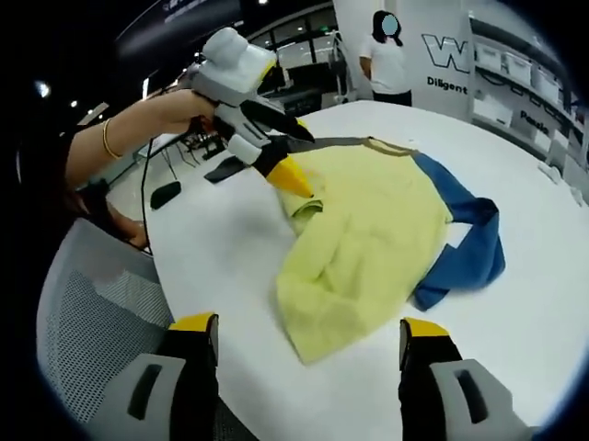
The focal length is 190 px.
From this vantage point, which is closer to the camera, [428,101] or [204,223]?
[204,223]

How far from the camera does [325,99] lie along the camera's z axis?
2.016 m

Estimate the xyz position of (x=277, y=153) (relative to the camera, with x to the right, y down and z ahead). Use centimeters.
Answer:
(-2.6, -7.3, 17.5)

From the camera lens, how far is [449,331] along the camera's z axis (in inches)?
4.90

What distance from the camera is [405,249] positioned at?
195mm

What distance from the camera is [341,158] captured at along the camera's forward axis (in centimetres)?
36.6

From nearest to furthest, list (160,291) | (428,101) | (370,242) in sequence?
1. (370,242)
2. (160,291)
3. (428,101)

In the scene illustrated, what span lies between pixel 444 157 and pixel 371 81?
1419 millimetres

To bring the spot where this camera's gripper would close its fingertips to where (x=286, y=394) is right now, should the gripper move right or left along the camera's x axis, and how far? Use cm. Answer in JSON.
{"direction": "left", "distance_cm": 2.6}

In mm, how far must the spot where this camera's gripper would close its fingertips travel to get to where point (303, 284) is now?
58

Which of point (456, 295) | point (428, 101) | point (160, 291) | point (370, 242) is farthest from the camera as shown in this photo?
point (428, 101)

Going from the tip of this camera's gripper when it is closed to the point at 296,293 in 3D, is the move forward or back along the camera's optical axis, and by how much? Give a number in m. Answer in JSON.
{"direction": "forward", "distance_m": 0.050}

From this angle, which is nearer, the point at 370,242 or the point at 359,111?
the point at 370,242

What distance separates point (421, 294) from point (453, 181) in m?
0.232

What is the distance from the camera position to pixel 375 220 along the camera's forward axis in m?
0.233

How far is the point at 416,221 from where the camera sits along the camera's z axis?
22.0 centimetres

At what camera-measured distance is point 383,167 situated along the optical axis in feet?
1.055

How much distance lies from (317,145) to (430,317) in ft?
1.347

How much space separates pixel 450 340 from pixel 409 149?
0.417 metres

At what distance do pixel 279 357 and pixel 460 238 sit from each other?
250 mm

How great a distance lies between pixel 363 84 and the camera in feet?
5.820

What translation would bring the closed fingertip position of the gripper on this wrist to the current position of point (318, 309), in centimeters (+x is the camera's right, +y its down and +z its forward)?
(0.1, 1.7, 4.0)

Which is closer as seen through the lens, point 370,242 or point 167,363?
point 167,363

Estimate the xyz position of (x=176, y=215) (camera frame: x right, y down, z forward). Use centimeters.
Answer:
(-26.5, -3.1, 33.7)

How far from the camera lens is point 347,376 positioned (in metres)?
0.121

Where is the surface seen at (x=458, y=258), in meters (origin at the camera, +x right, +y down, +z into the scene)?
(0.171, 0.031, 0.165)

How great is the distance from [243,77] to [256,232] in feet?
0.630
